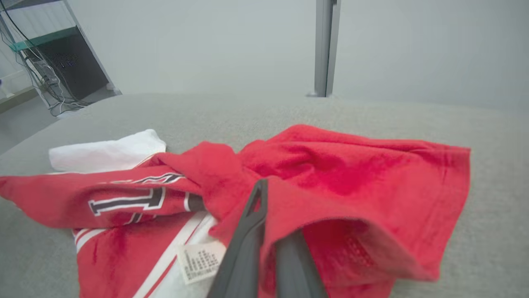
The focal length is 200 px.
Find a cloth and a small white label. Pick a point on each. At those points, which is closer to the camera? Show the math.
Cloth: pixel (107, 155), depth ≈ 23.2 cm
Small white label: pixel (201, 257), depth ≈ 13.4 cm
Compare the depths: 13.4 < 23.2
Answer: small white label
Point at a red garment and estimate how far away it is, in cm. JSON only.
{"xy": [372, 193], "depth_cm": 16.1}
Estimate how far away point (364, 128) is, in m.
0.256
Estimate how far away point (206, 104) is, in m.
0.378
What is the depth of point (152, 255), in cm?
15.1
